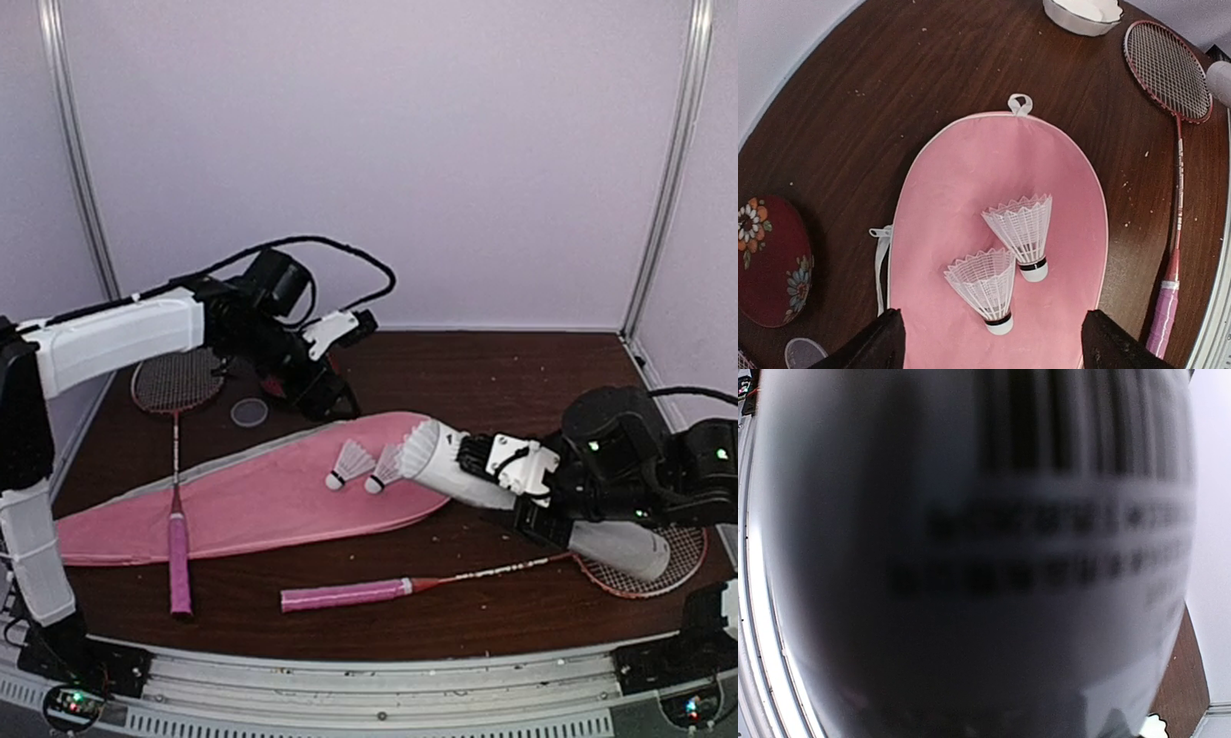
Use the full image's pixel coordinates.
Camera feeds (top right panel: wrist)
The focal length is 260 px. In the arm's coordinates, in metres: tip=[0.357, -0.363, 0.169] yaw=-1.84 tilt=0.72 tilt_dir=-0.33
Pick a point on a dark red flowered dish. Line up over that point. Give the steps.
Dark red flowered dish: at (769, 261)
Spot straight below the gripper: (986, 296)
Gap right in the picture ≈ -0.256 m
Gap up in the picture ≈ 0.007 m
Picture right, in the arm's axes = (cos(yaw), sin(yaw)) = (cos(-1.84), sin(-1.84)) = (-0.266, -0.964)
Picture up, in the arm's axes = (-sin(yaw), cos(yaw)) = (0.964, -0.266)
Move = gap right * picture right + gap up * picture up = -0.256 * (-0.266, -0.964) + 0.007 * (0.964, -0.266) = (0.075, 0.245) m
Target = tip + move = (0.357, -0.363) + (0.075, 0.245) = (0.432, -0.118) m
Distance to move = sqrt(0.075^2 + 0.245^2) = 0.256 m
Lined up before the move (within 0.02 m)? 0.256 >= 0.02, so no
